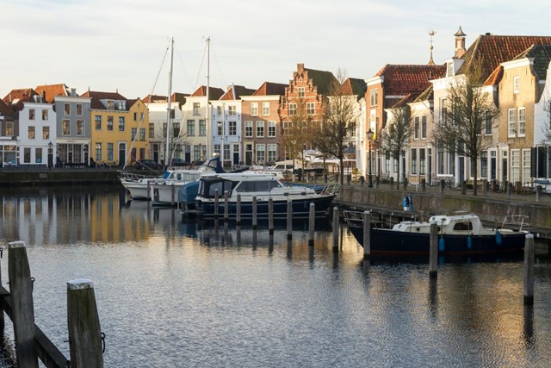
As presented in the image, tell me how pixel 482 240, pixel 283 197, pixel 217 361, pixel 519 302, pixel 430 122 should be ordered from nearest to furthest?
1. pixel 217 361
2. pixel 519 302
3. pixel 482 240
4. pixel 283 197
5. pixel 430 122

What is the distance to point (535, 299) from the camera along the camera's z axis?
2675 centimetres

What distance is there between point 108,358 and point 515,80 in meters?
41.4

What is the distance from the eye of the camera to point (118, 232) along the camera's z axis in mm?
48750

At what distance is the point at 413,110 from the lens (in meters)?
70.8

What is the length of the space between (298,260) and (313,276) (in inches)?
165

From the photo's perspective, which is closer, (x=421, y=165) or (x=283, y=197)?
(x=283, y=197)

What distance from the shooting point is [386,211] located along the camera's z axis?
51.9 m

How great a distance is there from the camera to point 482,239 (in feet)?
117

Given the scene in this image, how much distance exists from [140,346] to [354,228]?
684 inches

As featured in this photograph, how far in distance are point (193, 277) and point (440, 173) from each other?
122ft

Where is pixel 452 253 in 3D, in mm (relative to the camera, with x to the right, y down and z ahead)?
(7296, 2876, 35781)

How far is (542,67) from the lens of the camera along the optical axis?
53.5m

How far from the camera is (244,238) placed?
45062 millimetres

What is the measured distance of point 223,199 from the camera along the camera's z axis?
56.1 m

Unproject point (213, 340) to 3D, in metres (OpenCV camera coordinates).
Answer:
(-1.58, 3.97, 21.98)

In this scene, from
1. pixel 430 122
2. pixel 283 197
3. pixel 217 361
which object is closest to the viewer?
pixel 217 361

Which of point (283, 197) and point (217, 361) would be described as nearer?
point (217, 361)

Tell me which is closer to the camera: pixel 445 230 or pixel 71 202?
pixel 445 230

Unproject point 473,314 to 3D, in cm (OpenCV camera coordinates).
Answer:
(573, 376, 2506)

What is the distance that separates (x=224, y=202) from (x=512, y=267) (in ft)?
82.5

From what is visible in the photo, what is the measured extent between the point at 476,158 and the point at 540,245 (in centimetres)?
1271

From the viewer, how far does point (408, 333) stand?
894 inches
